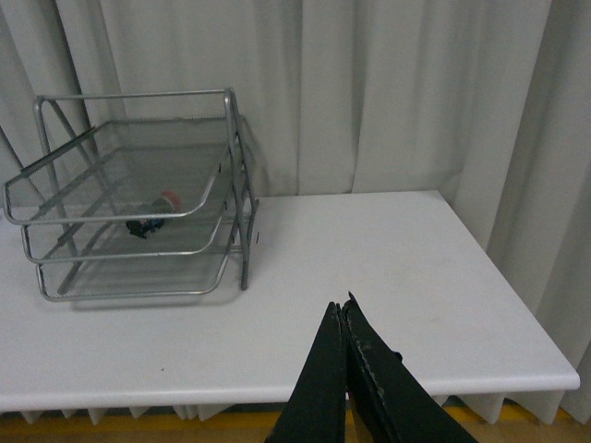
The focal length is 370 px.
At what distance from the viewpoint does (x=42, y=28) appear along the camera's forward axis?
0.553 metres

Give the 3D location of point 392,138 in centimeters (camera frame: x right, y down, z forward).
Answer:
(17.8, -16.0, 67.4)

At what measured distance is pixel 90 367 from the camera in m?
0.426

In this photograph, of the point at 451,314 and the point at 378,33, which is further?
the point at 378,33

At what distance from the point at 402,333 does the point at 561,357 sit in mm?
178

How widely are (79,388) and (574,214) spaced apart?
83.5 centimetres

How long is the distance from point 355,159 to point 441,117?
0.548 ft

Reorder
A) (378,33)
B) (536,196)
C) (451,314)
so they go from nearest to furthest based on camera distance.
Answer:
(451,314)
(378,33)
(536,196)

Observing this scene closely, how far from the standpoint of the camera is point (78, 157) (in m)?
0.570

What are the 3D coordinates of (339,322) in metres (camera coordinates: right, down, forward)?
(0.010, 0.023, 0.088)

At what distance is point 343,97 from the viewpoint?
2.077ft

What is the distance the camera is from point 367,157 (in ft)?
2.245

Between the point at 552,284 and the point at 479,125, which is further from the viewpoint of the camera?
the point at 552,284

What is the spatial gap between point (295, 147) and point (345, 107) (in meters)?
0.116

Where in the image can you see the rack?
(139, 212)

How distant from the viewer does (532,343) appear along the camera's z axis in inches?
17.10

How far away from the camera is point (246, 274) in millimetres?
519

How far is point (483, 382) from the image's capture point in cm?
39.3
